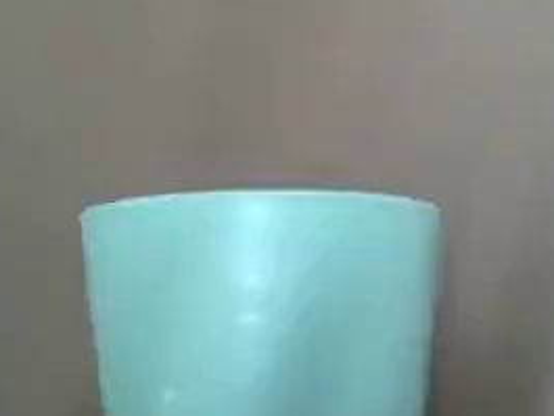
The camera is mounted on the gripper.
Input: Check: the spot at pixel [245, 381] nearer than 200mm to camera?
Output: Yep
Input: Estimate the distance from the camera to the spot at pixel [28, 230].
Output: About 227mm
Input: From the camera's point of view, which is nearer: the spot at pixel [515, 212] or the spot at pixel [214, 402]?
Output: The spot at pixel [214, 402]
Input: Can you see whether the spot at pixel [542, 88] or the spot at pixel [141, 406] is farther from the camera?
Output: The spot at pixel [542, 88]
